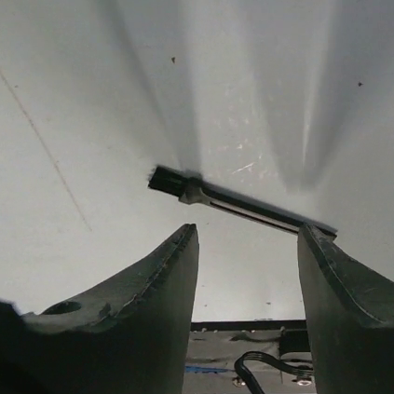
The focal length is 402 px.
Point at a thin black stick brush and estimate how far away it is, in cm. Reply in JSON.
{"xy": [242, 205], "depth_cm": 15.7}
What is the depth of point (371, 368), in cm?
6.1
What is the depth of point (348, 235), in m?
0.172
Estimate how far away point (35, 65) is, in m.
0.114
